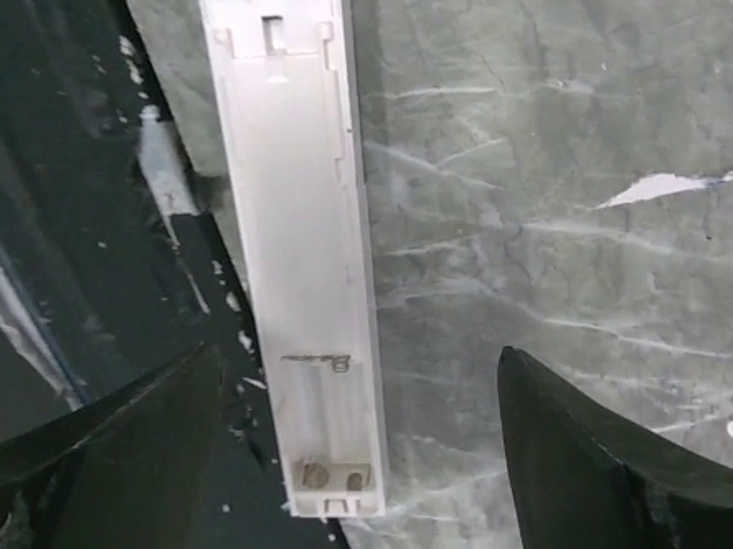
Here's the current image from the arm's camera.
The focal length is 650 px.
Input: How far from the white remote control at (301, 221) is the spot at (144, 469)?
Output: 8.0 centimeters.
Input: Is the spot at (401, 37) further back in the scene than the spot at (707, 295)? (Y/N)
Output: N.
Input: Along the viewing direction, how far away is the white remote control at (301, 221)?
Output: 16.8 centimeters.
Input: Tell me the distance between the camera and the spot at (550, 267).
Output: 17.8 centimeters.
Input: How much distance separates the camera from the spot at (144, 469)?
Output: 10.4 centimeters.
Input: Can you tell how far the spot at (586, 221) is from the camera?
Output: 17.0 centimeters.
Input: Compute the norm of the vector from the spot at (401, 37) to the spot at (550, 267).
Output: 7.3 centimeters.
